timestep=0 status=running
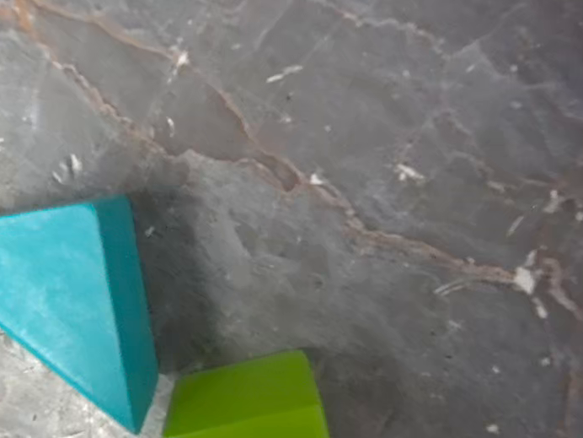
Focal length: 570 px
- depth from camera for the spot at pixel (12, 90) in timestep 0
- 12.0cm
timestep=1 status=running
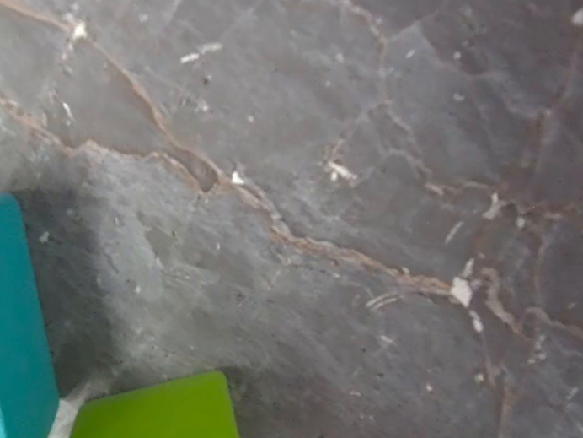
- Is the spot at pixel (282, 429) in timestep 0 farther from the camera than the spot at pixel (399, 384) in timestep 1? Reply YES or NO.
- NO
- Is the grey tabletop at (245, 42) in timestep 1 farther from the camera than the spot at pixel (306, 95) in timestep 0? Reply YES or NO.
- NO
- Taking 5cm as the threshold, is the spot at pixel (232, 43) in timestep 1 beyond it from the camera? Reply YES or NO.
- YES
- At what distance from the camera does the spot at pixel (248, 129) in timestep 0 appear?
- 12.6cm
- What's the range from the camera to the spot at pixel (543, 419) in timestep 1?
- 12.8cm
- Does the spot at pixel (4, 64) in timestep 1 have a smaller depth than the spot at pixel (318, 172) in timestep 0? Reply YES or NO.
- YES
